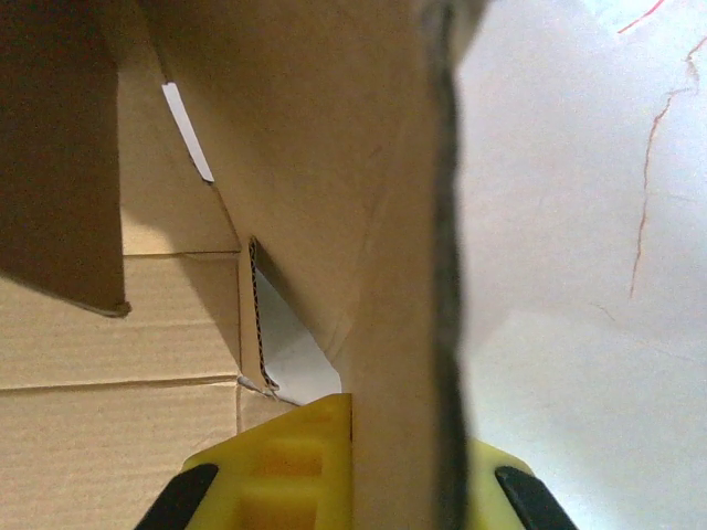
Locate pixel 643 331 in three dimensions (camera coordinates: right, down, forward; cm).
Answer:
(9.5, 2.2, 14.0)

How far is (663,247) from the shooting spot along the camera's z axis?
14.3cm

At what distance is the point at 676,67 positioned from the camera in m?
0.151

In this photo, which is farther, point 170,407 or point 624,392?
point 170,407

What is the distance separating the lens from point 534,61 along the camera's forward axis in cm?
16.1

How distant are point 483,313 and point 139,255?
134 mm

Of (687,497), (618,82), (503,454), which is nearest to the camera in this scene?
(503,454)

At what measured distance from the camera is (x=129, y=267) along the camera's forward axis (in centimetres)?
17.3

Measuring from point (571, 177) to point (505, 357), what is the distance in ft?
0.221

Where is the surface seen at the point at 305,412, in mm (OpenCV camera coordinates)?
(-9, 28, 83)

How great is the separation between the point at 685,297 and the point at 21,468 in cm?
24.7

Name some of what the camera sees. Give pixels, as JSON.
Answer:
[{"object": "upright cardboard wall", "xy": [403, 366]}]

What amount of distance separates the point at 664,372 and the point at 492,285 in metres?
0.059

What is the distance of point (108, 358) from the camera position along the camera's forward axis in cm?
17.1

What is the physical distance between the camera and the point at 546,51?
0.161 m

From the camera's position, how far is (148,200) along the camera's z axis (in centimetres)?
16.7

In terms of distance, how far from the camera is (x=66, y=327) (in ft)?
0.566

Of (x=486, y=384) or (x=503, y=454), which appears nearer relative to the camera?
(x=503, y=454)
